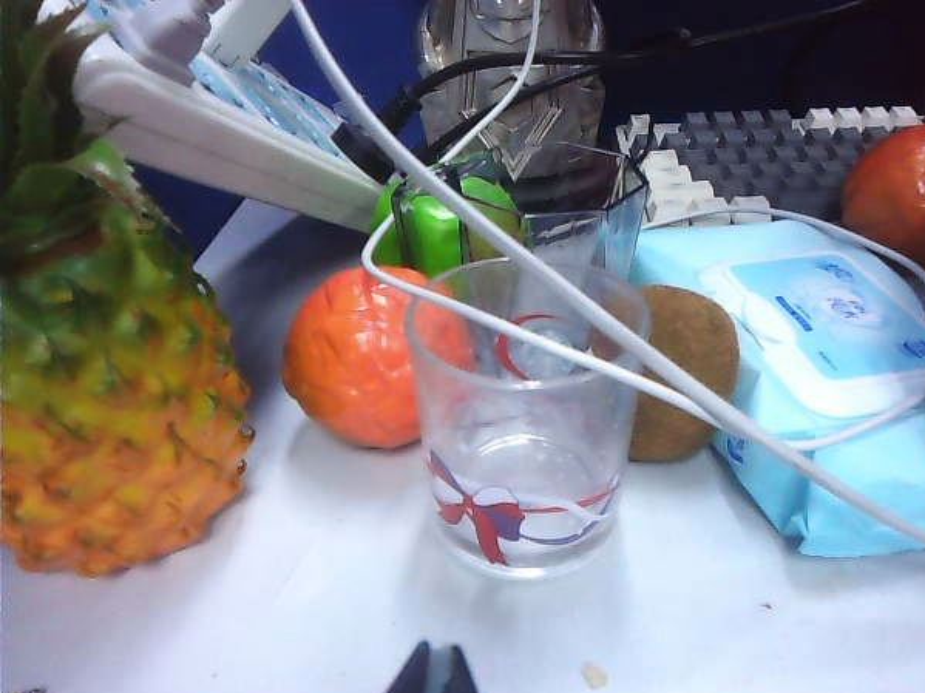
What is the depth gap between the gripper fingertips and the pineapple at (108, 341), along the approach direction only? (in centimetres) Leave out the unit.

11.9

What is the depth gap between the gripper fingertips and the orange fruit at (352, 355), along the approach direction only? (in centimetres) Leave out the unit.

16.8

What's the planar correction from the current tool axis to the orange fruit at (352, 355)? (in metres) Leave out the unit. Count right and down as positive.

(-0.050, 0.043)

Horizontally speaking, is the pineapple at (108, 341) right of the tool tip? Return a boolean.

False

